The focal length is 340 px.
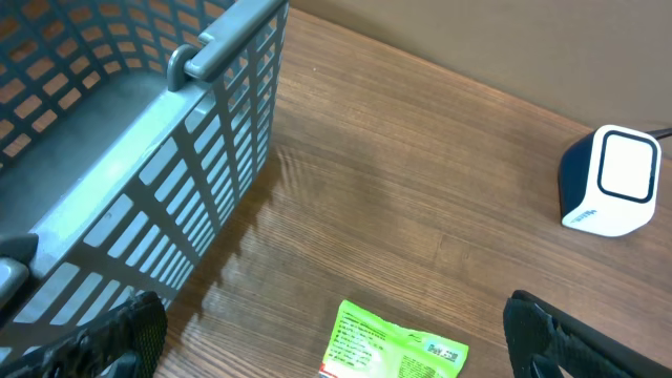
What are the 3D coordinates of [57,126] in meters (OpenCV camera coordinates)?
(-0.325, -0.073, 0.391)

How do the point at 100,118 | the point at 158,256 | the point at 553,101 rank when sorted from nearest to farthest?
the point at 158,256, the point at 100,118, the point at 553,101

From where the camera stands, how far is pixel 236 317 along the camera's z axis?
0.36m

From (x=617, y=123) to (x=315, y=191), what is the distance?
0.49 meters

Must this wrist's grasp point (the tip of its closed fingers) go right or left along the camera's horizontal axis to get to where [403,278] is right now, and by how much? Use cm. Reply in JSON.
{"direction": "right", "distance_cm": 8.0}

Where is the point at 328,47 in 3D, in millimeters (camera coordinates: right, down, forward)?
(-14, -229, 548)

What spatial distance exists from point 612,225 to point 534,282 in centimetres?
13.0

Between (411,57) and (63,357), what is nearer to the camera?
(63,357)

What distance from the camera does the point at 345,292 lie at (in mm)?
388

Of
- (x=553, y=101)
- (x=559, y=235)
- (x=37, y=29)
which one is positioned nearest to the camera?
(x=37, y=29)

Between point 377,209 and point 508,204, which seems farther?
point 508,204

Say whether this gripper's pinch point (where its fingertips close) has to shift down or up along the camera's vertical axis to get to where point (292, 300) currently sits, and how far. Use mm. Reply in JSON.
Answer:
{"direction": "down", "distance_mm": 89}

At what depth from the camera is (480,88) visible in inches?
21.77

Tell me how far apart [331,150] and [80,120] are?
1.003 ft

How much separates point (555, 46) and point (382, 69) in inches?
9.56

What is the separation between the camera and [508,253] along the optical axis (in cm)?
43.5

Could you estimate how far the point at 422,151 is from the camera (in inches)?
19.12

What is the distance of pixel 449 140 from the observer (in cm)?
50.0

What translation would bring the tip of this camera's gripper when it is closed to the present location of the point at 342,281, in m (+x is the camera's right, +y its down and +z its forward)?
(0.008, 0.073, 0.298)

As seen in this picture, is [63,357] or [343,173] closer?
[63,357]

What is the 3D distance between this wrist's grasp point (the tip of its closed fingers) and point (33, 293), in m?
0.10

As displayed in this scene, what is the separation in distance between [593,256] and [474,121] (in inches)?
9.68

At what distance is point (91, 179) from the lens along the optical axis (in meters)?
0.12

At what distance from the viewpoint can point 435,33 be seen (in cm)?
52.3

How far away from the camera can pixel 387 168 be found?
46.6 centimetres

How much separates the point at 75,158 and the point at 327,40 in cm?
39.1

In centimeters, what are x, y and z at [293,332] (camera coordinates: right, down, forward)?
(-4.6, 15.3, 36.4)
